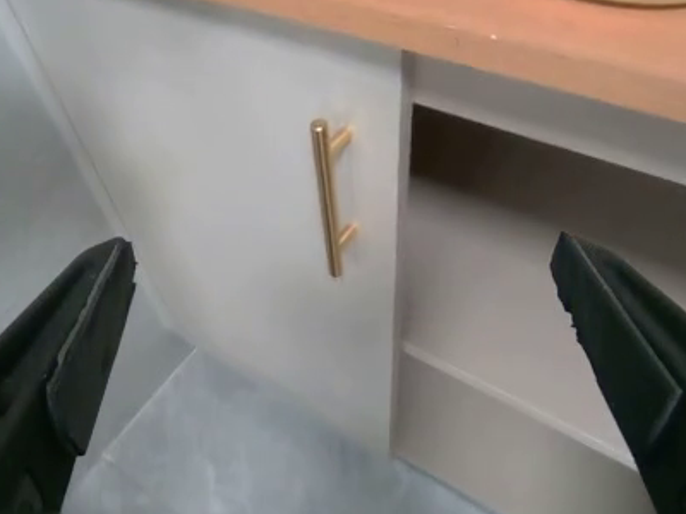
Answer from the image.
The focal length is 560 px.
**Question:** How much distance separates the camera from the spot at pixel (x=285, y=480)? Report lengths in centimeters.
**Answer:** 87.1 cm.

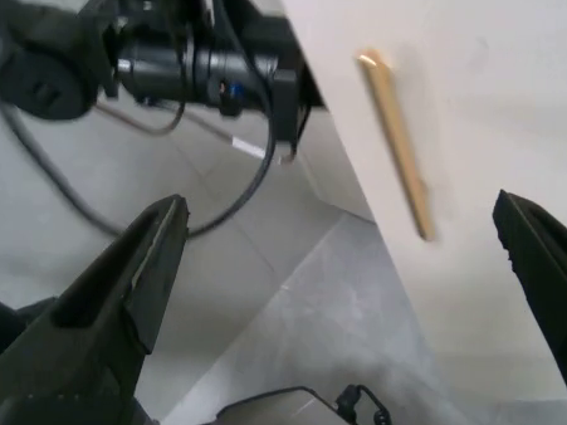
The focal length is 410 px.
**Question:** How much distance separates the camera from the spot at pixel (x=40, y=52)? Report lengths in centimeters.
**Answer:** 26.8 cm.

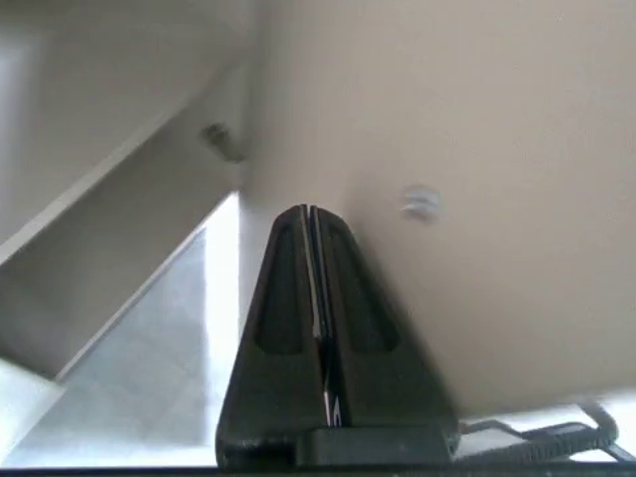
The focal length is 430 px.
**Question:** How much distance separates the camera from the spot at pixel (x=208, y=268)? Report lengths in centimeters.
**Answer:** 69.0 cm.

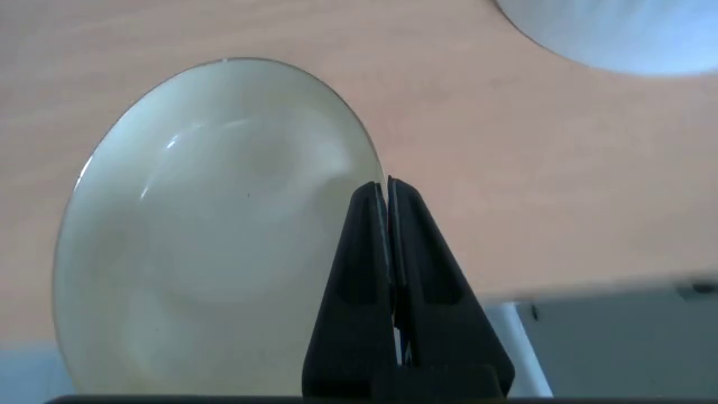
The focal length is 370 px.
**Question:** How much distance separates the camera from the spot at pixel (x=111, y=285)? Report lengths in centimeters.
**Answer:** 15.4 cm.

